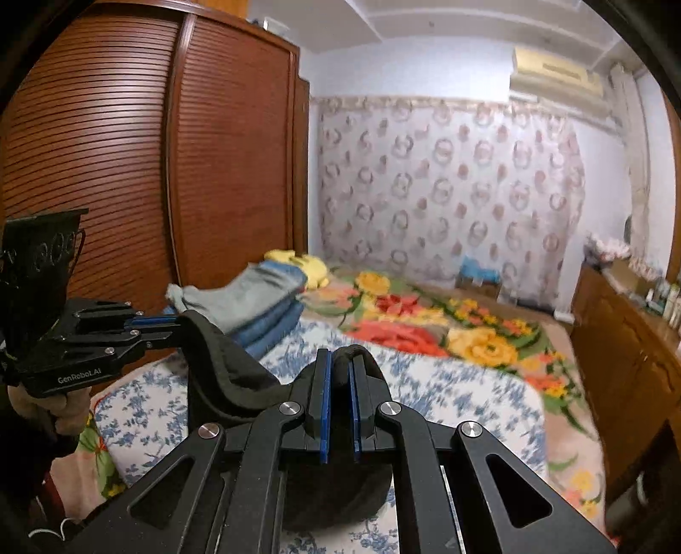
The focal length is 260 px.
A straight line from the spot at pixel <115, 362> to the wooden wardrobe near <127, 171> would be 0.841 m long.
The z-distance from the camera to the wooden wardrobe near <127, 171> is 0.609 m.
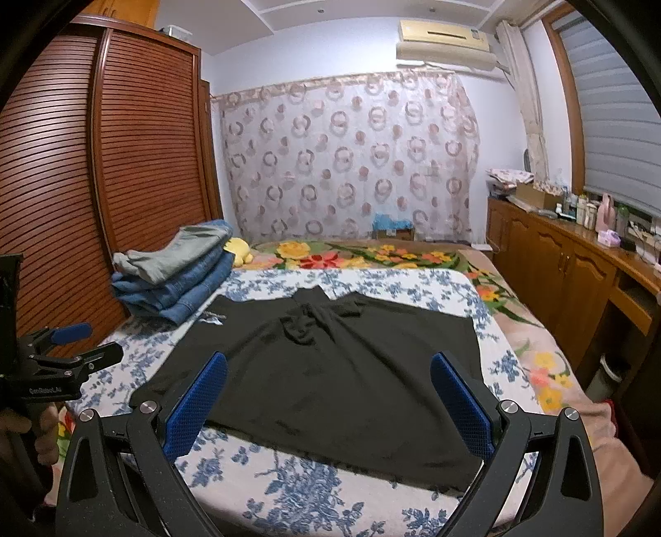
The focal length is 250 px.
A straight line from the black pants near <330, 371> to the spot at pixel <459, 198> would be 2.031 m long.
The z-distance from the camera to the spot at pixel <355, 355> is 0.327 m.
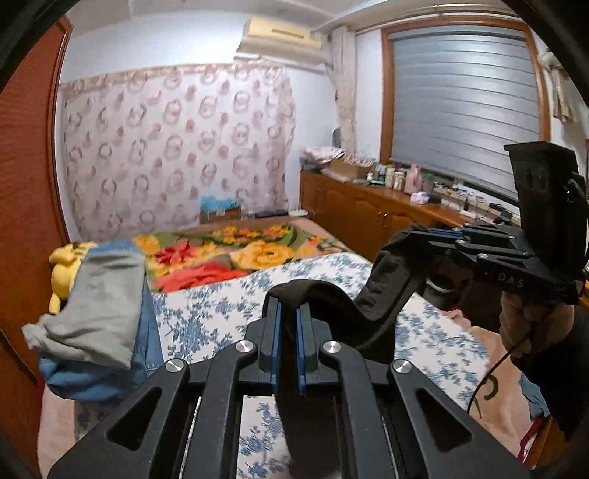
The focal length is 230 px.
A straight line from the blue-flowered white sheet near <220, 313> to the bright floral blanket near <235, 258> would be 0.694 m long.
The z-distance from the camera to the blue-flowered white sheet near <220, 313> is 0.367 m.
